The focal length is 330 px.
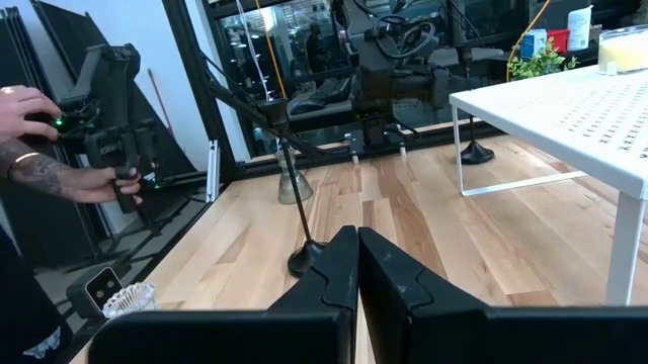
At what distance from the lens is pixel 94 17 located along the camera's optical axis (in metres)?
2.292

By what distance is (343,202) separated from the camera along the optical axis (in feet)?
1.869

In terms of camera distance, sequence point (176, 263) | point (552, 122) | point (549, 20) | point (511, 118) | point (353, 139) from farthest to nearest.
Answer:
1. point (549, 20)
2. point (353, 139)
3. point (176, 263)
4. point (511, 118)
5. point (552, 122)

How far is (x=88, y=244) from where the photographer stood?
1952 millimetres

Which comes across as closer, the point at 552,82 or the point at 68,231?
the point at 552,82

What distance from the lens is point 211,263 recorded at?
1.566 ft

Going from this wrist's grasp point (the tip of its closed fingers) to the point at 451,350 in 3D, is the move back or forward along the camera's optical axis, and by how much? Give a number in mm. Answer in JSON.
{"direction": "back", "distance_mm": 66}

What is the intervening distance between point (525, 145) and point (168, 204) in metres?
0.761

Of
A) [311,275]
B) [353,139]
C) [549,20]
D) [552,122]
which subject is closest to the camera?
[311,275]

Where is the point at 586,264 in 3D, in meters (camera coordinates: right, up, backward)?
(0.255, -0.081, -0.322)

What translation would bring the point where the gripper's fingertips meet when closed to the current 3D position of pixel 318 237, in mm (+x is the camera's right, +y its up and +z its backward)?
(-27, -60, -370)

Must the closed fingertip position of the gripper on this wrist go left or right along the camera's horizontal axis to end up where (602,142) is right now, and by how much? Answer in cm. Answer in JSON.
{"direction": "right", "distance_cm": 16.5}

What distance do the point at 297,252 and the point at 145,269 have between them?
0.831 ft

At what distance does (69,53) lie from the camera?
193.1 centimetres

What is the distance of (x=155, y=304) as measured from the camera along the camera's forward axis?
28.5 centimetres

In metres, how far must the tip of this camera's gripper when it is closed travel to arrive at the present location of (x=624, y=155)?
0.180

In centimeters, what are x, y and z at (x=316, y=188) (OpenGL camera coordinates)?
(-2.7, -1.0, -65.3)

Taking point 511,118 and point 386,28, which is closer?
point 511,118

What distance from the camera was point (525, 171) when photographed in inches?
20.95

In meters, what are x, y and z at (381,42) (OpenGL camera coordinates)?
(0.080, 0.218, -0.507)

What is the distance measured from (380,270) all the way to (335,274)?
0.036 feet

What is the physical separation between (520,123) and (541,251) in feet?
0.531

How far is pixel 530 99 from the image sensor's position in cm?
34.5

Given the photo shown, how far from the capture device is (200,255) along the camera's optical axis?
506 millimetres

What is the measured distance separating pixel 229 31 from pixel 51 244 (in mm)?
2115

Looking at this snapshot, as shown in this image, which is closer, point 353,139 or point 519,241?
point 519,241

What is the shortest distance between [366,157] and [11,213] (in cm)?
217.9
